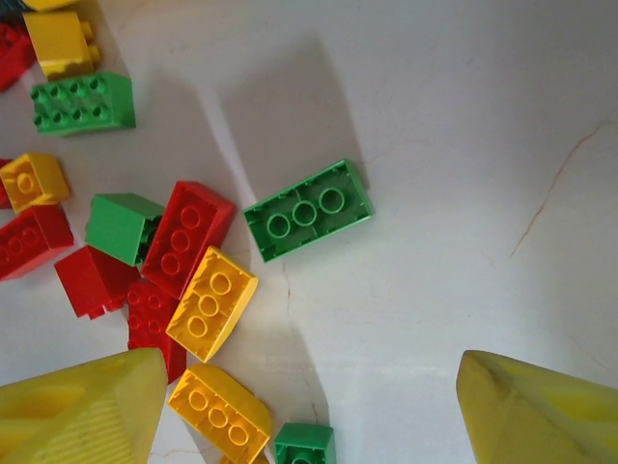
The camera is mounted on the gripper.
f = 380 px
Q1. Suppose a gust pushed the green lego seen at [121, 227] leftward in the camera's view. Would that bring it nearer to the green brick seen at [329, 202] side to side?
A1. No

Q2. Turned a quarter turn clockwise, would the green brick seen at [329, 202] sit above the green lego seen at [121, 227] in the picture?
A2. No

